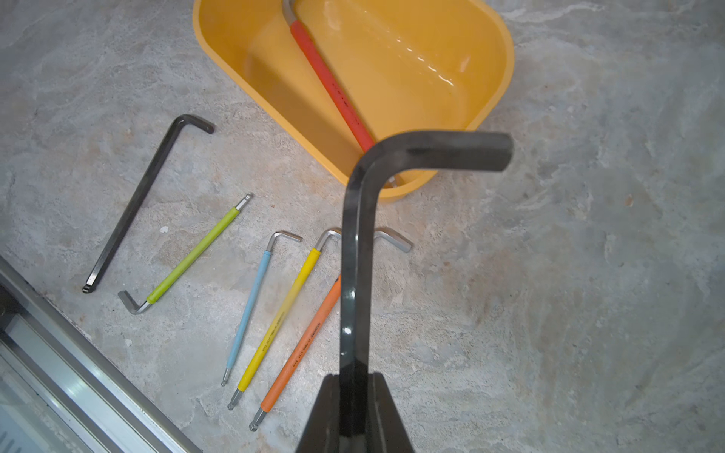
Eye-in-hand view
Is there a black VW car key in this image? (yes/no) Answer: No
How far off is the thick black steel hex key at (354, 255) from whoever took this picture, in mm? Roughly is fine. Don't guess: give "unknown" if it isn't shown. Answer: 84 millimetres
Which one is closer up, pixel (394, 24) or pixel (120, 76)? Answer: Pixel (394, 24)
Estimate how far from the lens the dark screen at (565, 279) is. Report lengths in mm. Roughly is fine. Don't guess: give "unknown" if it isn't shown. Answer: unknown
